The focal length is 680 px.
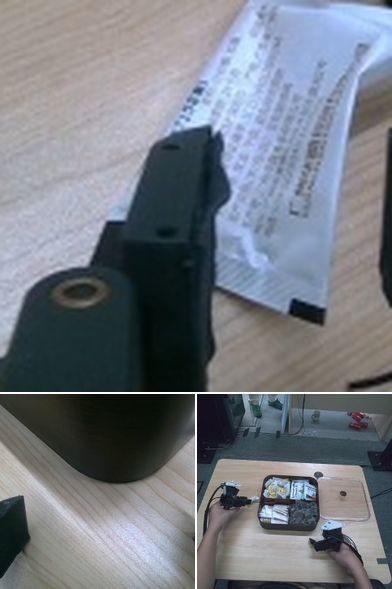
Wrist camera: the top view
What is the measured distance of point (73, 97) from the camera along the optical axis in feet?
0.45

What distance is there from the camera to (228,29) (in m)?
0.15

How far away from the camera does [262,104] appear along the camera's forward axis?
13.5cm

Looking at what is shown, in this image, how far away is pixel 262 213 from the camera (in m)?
0.13

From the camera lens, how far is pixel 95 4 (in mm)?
146

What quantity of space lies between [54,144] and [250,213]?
0.04 meters

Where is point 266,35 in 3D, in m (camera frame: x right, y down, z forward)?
(0.015, -0.034, 0.140)

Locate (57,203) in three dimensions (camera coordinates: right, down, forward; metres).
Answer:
(-0.026, 0.001, 0.131)

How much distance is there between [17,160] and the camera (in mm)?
133

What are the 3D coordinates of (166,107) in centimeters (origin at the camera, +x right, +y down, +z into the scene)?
(-0.6, -1.9, 14.0)

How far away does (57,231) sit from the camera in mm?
129

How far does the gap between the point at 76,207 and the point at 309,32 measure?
57 mm

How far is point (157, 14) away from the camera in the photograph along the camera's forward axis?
0.15 meters

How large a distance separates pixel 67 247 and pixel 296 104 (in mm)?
52

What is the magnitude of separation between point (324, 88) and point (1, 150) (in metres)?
0.06

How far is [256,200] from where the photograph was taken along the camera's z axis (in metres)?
0.13

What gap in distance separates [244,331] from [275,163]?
0.106ft
